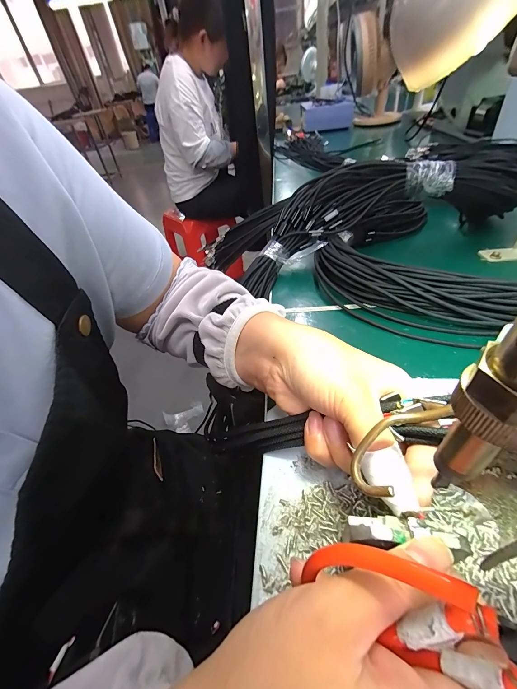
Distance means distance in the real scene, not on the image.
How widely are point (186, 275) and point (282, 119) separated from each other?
1314 millimetres

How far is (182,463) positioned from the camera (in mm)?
392

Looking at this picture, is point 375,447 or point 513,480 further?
point 375,447

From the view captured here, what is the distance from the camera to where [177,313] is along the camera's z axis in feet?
0.81

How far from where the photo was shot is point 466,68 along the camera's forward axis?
796 mm

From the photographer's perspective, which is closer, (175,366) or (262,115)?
(262,115)

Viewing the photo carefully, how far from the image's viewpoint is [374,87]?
1.16m

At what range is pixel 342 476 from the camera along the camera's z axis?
0.615 ft

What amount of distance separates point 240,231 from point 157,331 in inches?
14.12

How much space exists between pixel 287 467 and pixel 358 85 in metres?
1.42

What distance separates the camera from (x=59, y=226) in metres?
0.17

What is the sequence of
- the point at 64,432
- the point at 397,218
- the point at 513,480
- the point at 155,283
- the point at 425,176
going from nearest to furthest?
the point at 513,480 < the point at 64,432 < the point at 155,283 < the point at 425,176 < the point at 397,218

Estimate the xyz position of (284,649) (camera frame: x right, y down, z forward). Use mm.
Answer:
(8, 97, 92)

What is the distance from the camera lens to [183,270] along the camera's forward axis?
0.29 m

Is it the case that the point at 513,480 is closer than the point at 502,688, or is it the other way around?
the point at 502,688

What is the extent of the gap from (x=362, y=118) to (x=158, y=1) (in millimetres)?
1793

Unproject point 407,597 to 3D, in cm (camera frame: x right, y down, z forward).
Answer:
(5.2, 8.8, 10.1)

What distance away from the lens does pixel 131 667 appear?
0.14 meters

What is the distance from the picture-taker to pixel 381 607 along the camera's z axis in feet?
0.32

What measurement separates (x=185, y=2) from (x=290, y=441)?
145.4cm

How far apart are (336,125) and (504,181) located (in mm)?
1096

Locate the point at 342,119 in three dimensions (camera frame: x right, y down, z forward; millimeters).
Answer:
(337, -903, 1174)

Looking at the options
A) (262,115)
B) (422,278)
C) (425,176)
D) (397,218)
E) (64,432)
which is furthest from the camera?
(262,115)
